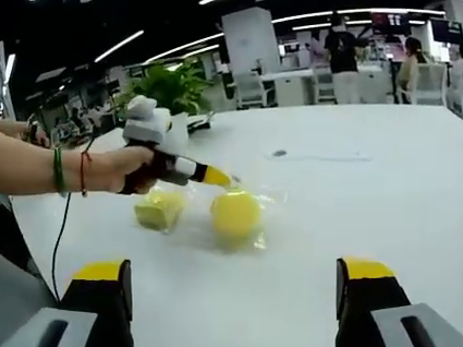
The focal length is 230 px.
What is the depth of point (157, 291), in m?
0.27
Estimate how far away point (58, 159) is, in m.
0.26
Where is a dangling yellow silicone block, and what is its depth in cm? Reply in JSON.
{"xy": [158, 211], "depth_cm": 40.8}
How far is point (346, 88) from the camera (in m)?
2.52
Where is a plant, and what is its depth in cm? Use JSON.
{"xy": [178, 88], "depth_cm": 79.3}
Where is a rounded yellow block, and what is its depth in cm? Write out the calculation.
Location: (235, 211)
Opposite edges: (212, 216), (260, 216)
Apparent size = 260 - 212 = 48 px
Physical size ≈ 7.4 cm
Distance = focal length * physical size / apparent size = 230 * 7.4 / 48 = 35.5 cm
